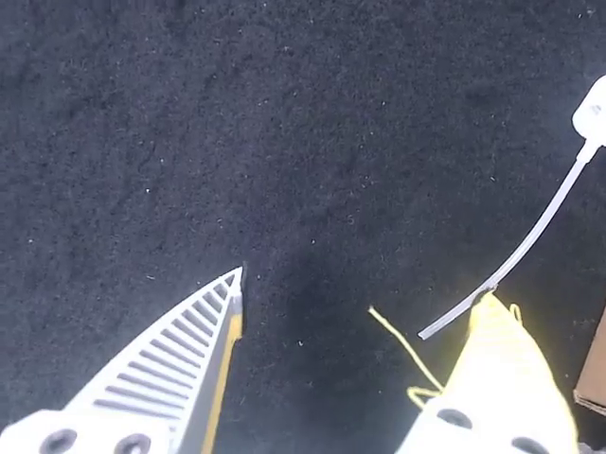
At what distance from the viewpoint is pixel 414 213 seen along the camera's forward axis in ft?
0.547

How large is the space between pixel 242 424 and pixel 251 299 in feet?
0.143

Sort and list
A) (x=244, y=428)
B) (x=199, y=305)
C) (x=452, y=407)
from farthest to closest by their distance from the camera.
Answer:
(x=244, y=428)
(x=199, y=305)
(x=452, y=407)

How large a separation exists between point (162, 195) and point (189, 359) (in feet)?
0.277

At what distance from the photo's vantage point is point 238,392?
0.510 feet

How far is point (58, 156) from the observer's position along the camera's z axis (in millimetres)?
166

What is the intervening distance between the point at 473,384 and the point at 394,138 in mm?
106

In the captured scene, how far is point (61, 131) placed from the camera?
168 millimetres

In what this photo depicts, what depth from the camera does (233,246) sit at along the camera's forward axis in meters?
0.163

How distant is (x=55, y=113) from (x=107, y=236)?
54 mm

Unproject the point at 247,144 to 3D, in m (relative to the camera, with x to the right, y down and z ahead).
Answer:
(-0.017, -0.030, 0.168)

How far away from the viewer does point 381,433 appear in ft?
0.509

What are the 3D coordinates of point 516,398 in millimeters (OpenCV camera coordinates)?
(43, 34, 83)

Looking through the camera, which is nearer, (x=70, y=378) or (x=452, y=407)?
(x=452, y=407)

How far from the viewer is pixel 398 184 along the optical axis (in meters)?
0.168

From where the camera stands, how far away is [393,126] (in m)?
0.171

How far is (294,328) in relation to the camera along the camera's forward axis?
15.9 cm

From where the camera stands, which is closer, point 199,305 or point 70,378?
point 199,305

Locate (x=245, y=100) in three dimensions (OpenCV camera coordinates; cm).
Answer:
(-1.8, -4.8, 17.1)

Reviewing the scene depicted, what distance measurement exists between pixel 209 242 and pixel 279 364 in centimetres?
5.2

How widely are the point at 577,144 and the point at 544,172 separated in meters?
0.019

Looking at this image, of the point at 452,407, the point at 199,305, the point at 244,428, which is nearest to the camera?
the point at 452,407

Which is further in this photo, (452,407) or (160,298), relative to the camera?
(160,298)
